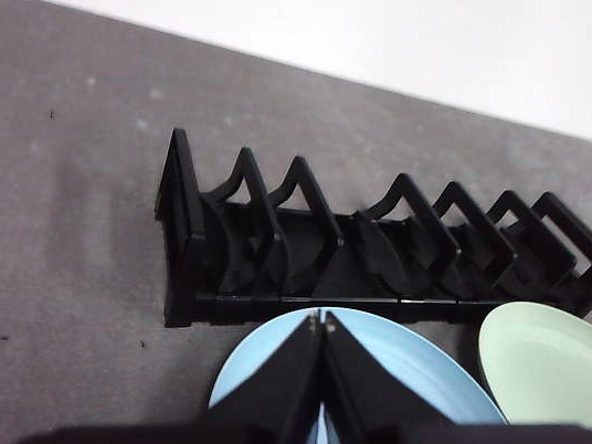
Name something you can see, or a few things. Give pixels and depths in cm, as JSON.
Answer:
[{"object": "rack", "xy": [379, 251], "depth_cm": 43.4}, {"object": "green plate", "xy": [561, 371], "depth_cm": 42.4}, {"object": "blue plate", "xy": [401, 365], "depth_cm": 35.8}]

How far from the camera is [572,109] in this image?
1003 mm

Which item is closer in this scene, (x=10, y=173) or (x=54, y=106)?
(x=10, y=173)

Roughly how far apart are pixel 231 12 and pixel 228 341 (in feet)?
1.802

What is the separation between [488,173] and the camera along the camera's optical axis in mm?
718

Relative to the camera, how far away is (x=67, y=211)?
14.83 inches

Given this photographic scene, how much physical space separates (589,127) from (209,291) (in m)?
1.015

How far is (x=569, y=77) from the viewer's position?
3.106 ft

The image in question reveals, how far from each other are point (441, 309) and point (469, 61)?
611 millimetres

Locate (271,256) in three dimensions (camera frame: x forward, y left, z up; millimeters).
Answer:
(319, 16, -22)

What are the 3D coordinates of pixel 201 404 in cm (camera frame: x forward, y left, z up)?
(29.3, 5.4, -10.6)

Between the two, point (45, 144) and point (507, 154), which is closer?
point (45, 144)

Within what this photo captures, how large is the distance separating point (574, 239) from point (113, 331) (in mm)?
430

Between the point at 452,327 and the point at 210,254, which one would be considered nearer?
the point at 210,254

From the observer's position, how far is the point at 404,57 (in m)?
0.840

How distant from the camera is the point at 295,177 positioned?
400mm

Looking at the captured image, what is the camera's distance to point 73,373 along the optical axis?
282mm

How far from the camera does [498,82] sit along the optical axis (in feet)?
3.005
